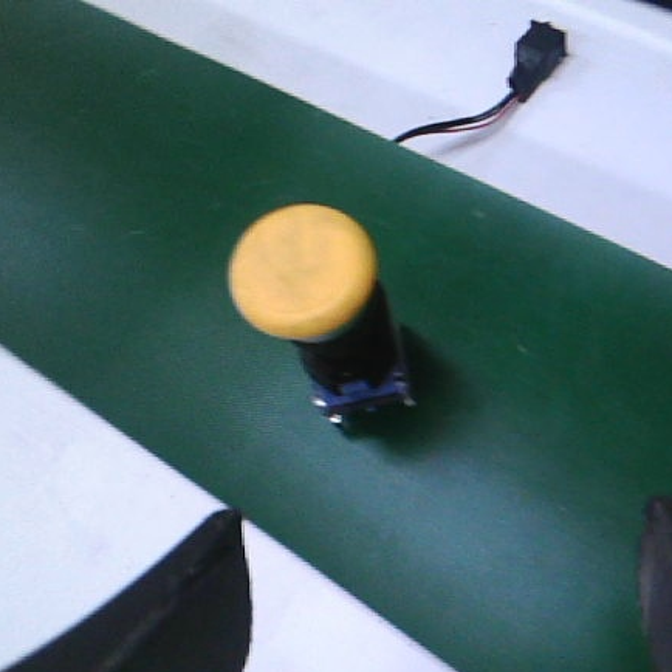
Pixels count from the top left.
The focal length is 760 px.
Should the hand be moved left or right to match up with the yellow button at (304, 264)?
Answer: That's left.
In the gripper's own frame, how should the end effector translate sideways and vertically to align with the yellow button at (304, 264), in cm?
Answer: Go 3.2 cm to the left and 3.2 cm up.
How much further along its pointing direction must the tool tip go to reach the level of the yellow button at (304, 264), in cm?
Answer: Approximately 6.1 cm.
